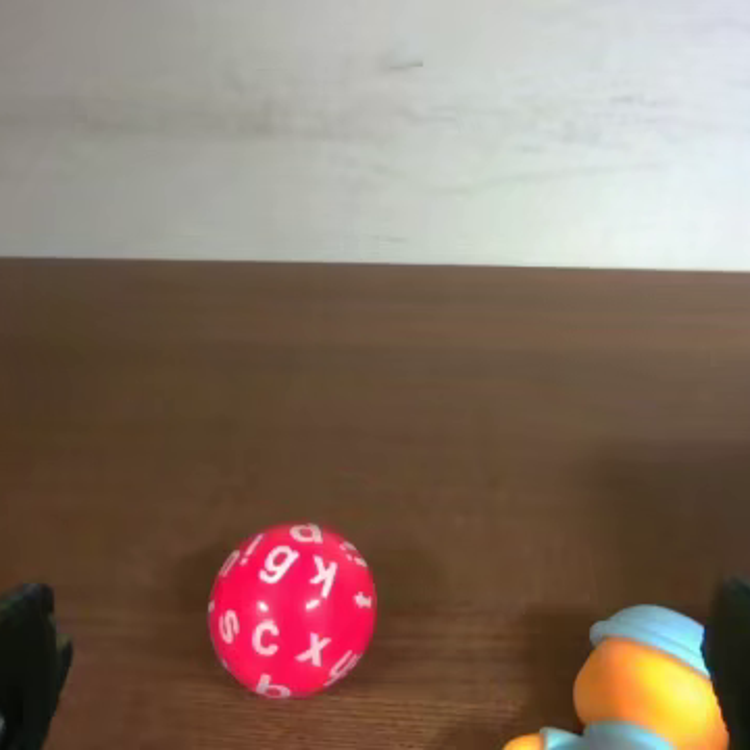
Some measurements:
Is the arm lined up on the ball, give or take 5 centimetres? no
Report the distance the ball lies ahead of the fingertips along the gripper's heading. approx. 11.1 centimetres
